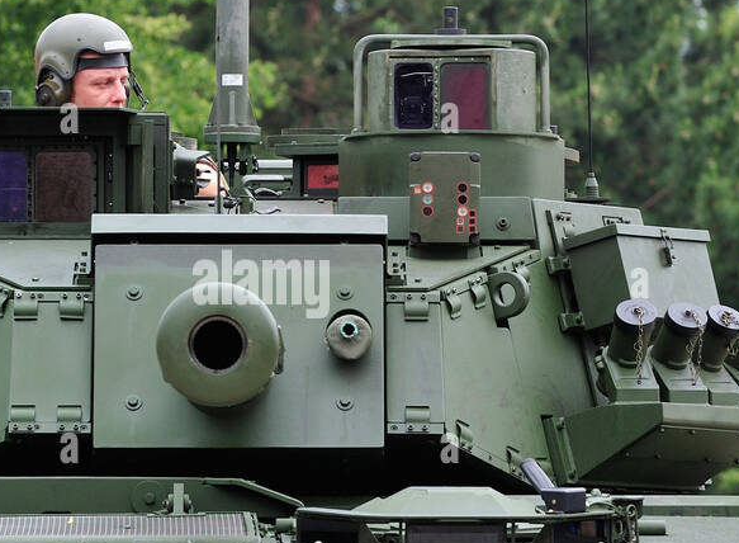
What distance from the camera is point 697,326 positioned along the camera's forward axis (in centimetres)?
1174

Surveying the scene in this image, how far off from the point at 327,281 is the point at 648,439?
5.58 feet

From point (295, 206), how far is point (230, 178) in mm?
1547

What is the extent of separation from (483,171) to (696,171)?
77.9ft

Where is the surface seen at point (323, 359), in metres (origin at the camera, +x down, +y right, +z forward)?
(0.39, -0.20, 11.03)

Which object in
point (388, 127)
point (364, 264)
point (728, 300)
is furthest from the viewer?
point (728, 300)

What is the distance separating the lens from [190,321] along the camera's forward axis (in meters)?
10.3

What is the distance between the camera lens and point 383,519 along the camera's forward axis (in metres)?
9.45

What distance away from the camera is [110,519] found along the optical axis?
9.75 metres

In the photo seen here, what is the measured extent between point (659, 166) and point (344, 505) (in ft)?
85.5

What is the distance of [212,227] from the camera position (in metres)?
11.3

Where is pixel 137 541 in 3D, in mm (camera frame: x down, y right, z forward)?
(995, -856, 9181)

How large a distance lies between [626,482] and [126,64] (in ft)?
12.3

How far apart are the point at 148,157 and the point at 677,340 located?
2734 mm

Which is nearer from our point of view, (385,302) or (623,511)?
(623,511)

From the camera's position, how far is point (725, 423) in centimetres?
1180

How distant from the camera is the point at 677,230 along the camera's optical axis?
12590 millimetres

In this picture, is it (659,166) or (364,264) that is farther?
(659,166)

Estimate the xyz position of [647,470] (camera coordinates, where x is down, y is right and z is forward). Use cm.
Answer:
(95, 132, 1196)

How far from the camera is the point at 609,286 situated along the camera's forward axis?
1197 centimetres

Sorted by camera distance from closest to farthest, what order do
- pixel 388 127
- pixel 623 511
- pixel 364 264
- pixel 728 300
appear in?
pixel 623 511
pixel 364 264
pixel 388 127
pixel 728 300

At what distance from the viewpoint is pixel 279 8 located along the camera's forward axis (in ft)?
126

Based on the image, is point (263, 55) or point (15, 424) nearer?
point (15, 424)
